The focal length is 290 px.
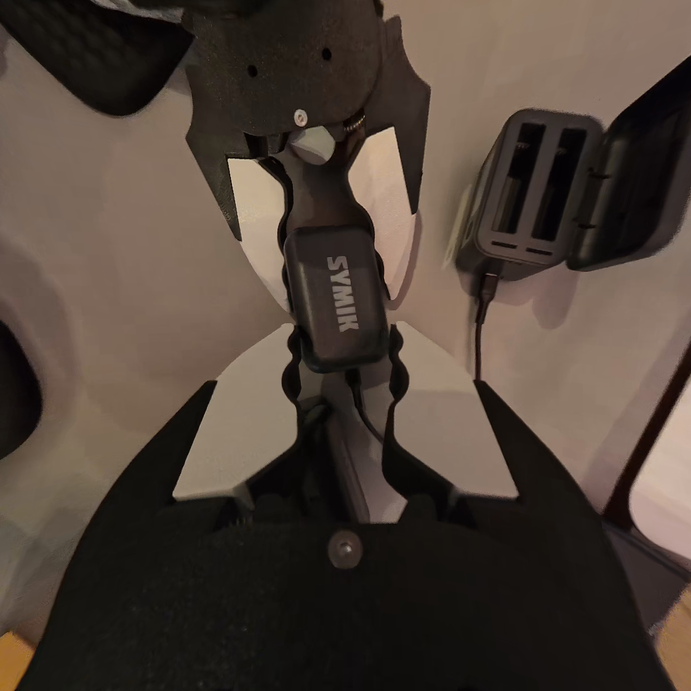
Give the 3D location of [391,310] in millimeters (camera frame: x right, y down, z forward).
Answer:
(33, -26, 211)

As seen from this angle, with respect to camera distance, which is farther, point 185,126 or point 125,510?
point 185,126

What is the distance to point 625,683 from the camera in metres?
0.037

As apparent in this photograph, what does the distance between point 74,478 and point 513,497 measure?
0.346m

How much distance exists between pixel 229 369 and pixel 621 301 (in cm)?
24.0

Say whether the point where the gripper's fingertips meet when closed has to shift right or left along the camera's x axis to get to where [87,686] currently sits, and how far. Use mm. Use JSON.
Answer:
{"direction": "left", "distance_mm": 33}

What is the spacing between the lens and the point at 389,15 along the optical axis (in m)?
0.203

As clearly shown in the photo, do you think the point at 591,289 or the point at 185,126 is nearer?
the point at 591,289

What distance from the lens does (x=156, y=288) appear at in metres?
0.237

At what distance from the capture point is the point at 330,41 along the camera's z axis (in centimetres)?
11.0

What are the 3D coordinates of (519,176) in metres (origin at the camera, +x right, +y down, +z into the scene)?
(0.102, -0.099, 0.170)

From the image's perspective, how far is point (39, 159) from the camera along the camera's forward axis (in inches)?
9.78

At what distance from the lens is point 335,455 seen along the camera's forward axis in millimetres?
134

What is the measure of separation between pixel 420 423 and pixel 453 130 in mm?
215

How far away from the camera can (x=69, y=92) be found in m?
0.242

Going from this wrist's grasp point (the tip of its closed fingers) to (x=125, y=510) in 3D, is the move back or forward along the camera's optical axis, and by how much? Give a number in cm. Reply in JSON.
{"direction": "back", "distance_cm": 8.6}

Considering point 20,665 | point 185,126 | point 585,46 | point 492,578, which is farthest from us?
point 20,665

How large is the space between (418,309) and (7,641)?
1.510ft

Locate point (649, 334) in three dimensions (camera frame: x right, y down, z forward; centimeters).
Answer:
(19.6, -0.7, 18.7)

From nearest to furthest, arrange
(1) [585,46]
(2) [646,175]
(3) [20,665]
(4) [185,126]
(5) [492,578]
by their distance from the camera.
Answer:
(5) [492,578] → (2) [646,175] → (1) [585,46] → (4) [185,126] → (3) [20,665]

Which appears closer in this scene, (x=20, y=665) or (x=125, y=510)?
(x=125, y=510)

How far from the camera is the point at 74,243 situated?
0.247 meters

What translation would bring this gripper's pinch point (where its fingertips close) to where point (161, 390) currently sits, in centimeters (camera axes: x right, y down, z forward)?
(-15.3, 4.6, 9.6)

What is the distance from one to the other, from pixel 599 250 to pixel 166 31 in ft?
1.055

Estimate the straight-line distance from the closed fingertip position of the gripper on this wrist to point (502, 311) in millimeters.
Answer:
123

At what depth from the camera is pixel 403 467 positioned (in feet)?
0.230

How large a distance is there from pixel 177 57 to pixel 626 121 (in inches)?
11.80
